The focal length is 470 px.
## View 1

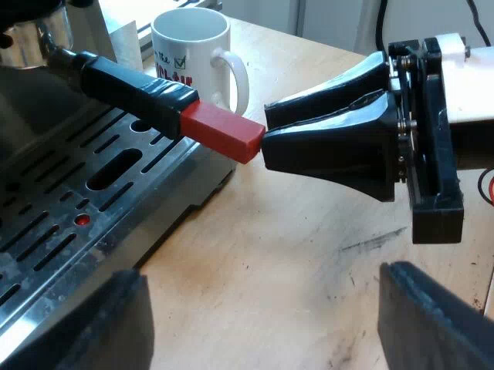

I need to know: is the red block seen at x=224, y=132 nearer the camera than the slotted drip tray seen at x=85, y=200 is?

Yes.

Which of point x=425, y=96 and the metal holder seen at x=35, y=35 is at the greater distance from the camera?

The metal holder seen at x=35, y=35.

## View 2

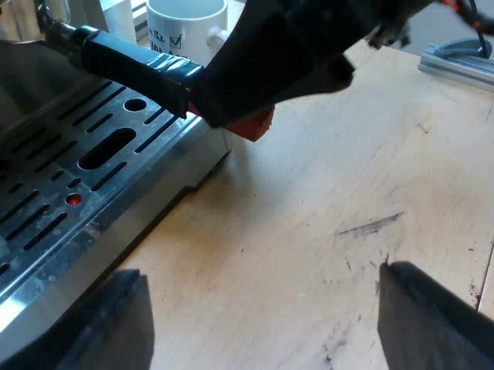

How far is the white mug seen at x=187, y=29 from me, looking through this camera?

Around 44.9 centimeters.

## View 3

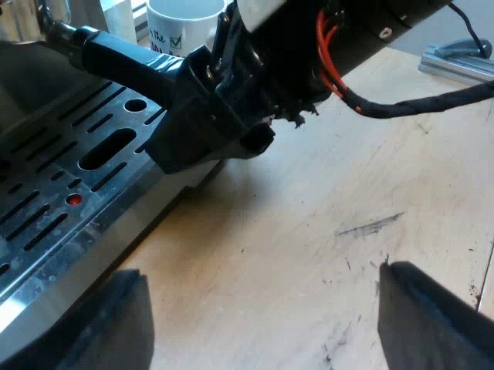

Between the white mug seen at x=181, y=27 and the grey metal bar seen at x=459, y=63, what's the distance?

Around 33.3 centimeters.

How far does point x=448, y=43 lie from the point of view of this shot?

Around 58.1 centimeters.

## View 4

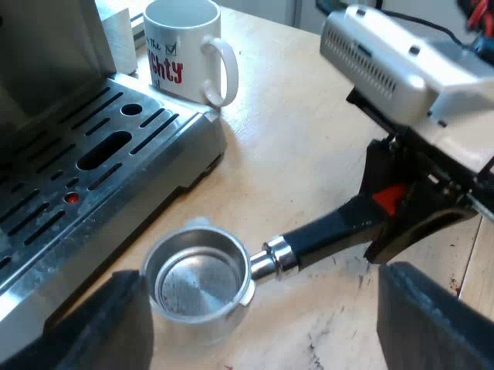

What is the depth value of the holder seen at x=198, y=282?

Around 27.6 centimeters.

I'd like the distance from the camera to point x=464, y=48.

Around 25.0 centimeters.

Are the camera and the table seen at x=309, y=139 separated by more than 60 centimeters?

No.

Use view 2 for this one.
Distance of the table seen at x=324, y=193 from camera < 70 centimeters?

Yes.

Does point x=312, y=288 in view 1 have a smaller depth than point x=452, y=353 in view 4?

No.

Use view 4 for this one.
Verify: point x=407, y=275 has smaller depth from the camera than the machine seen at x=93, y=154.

Yes.

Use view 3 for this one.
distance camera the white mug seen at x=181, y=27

Around 44.7 centimeters.

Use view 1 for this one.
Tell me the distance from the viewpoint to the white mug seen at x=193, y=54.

Around 46.4 centimeters.

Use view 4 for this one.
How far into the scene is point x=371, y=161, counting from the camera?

Around 31.5 centimeters.

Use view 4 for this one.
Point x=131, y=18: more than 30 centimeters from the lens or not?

Yes.

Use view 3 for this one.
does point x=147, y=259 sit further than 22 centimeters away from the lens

Yes.

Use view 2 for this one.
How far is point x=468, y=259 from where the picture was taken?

Around 38.3 centimeters.

